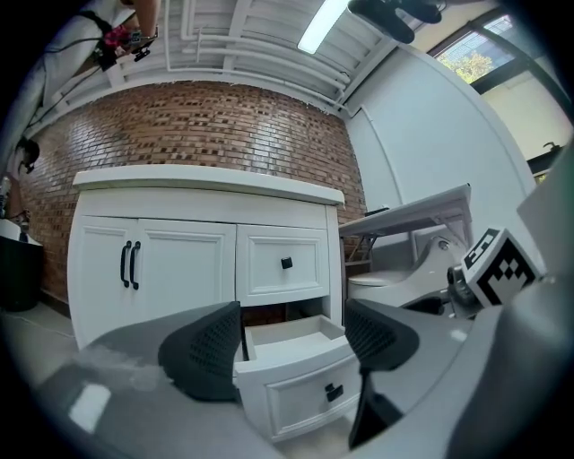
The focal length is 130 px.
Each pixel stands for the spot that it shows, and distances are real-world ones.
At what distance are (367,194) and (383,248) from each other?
55.8 cm

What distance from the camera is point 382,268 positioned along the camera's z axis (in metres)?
1.00

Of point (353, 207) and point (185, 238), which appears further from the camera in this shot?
point (353, 207)

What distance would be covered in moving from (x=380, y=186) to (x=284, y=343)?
1356 mm

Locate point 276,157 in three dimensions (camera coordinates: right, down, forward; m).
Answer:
(-0.097, -0.579, 0.984)

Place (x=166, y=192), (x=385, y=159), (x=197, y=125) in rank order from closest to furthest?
1. (x=166, y=192)
2. (x=197, y=125)
3. (x=385, y=159)

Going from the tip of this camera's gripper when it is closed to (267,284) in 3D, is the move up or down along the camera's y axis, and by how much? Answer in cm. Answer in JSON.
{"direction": "down", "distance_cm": 9.4}

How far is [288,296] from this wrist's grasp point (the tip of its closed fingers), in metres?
0.28

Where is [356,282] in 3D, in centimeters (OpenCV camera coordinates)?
(36.9, 28.5, 67.1)

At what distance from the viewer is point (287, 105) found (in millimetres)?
1170

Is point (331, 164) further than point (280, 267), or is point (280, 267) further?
point (331, 164)

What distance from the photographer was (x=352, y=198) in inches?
46.24

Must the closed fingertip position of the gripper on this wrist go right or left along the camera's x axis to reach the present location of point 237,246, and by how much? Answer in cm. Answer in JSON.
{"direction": "left", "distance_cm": 14.4}

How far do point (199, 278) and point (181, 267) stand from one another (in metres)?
0.05

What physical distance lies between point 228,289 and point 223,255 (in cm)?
8.9

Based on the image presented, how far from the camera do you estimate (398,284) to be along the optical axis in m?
0.49

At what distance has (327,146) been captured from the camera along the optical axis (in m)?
1.21

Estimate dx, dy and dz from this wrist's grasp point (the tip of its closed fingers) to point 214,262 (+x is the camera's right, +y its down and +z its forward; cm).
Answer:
(-19.7, 2.7, 20.6)

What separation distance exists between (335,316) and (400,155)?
1314mm

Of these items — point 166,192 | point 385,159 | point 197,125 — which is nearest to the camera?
point 166,192

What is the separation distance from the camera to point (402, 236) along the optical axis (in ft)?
2.87

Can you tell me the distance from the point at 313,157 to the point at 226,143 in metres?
0.73

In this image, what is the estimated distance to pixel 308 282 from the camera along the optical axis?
39.4 centimetres

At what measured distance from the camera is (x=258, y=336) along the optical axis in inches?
12.16

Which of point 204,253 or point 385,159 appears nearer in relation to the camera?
point 204,253

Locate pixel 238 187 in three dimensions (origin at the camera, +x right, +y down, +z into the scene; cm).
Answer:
(-14.0, -11.8, 34.9)

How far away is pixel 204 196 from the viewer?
1.088 feet
